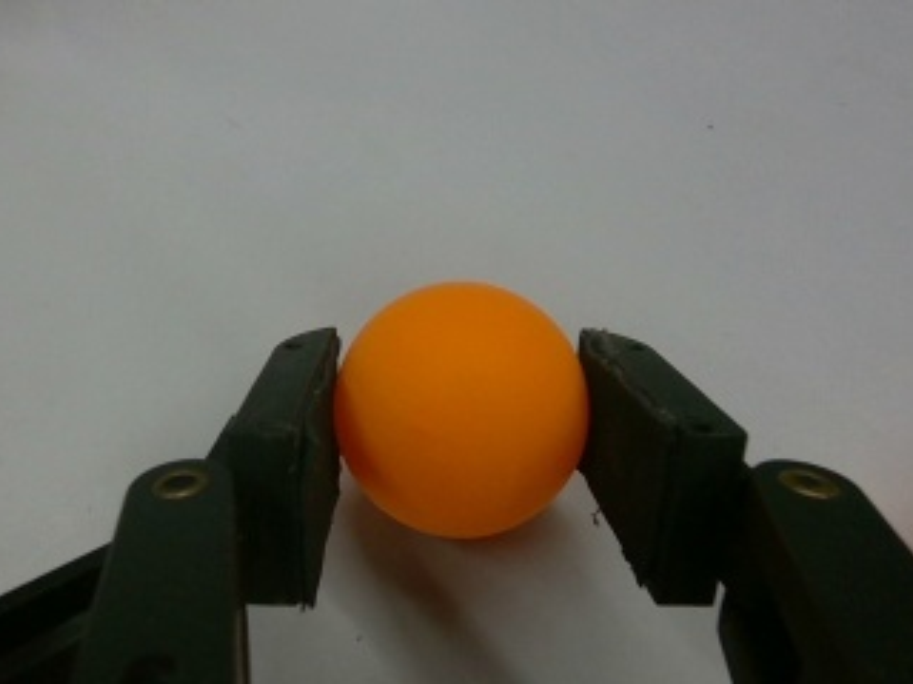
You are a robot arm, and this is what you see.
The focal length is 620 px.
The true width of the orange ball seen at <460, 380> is 3.2 cm.
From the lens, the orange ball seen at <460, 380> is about 7.0 cm away.
